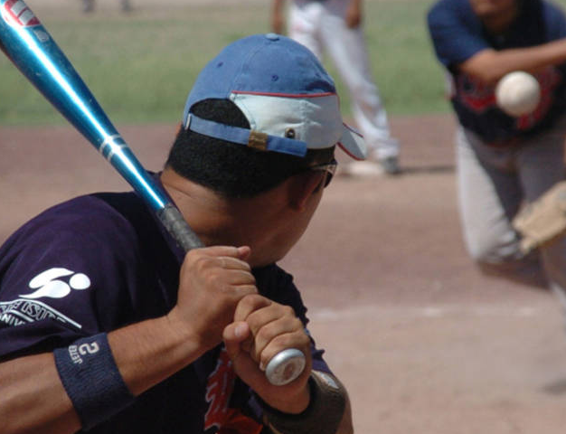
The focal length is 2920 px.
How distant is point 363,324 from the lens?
14.6 meters

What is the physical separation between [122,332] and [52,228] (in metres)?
0.28

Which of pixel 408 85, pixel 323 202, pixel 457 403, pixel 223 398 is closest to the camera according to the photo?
pixel 223 398

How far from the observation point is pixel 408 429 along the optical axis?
11.6 meters

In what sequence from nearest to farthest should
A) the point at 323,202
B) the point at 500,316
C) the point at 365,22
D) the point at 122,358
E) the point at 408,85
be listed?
the point at 122,358 < the point at 500,316 < the point at 323,202 < the point at 408,85 < the point at 365,22

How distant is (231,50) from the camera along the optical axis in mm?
4609

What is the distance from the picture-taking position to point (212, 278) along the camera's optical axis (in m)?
4.07

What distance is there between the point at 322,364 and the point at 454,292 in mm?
10656

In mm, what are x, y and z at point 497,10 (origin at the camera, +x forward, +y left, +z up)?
(12261, -901, 866)

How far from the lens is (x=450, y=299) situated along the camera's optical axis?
15.6m

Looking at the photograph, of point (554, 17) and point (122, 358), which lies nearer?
point (122, 358)

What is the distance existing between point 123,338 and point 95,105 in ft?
4.00

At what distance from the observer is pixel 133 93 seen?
29327 millimetres

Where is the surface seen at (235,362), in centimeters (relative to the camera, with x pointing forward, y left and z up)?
(430, 7, -21)

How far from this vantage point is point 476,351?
44.8ft

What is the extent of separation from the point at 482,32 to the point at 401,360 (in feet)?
5.69

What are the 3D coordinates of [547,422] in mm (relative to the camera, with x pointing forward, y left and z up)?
(11780, -1065, -829)

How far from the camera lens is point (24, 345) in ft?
13.0

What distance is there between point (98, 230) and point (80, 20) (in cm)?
4047

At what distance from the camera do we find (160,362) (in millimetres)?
4006

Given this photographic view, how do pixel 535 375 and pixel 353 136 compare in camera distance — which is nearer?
pixel 353 136

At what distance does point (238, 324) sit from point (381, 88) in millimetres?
26735

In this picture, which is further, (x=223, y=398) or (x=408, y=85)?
(x=408, y=85)
